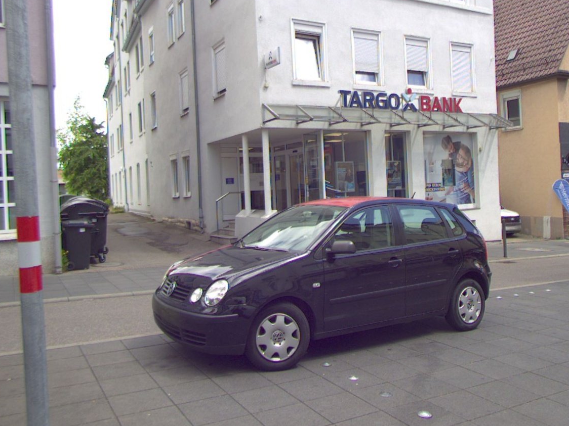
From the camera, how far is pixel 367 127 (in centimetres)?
1485

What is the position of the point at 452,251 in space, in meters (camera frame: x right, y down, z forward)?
(1.84, 0.41, 5.45)

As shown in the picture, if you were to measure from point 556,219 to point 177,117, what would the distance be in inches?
607

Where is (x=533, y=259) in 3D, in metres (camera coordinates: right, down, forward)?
(6.21, 1.11, 12.37)

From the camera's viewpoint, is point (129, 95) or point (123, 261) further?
point (129, 95)

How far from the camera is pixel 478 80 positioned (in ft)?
56.1

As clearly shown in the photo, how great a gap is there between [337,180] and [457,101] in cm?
539

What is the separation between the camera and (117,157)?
3696 centimetres

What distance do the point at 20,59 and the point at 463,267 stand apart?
9610 millimetres

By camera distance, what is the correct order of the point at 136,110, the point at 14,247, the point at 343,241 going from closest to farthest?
the point at 343,241
the point at 14,247
the point at 136,110

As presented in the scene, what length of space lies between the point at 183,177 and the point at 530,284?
13.8 m

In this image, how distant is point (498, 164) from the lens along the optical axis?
21.9 meters

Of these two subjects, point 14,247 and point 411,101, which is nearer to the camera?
point 14,247

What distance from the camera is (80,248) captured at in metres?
11.4

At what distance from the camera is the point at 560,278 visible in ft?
28.6

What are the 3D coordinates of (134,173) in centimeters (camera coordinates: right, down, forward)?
(-873, -227, 2922)

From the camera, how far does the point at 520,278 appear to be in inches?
364

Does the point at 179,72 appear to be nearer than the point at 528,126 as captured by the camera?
Yes

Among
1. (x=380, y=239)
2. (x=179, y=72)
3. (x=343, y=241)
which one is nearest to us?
(x=343, y=241)

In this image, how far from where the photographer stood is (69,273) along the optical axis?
1010 centimetres

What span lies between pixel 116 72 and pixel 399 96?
2553 cm

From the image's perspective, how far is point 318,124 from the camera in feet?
45.8

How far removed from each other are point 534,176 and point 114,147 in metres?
29.5
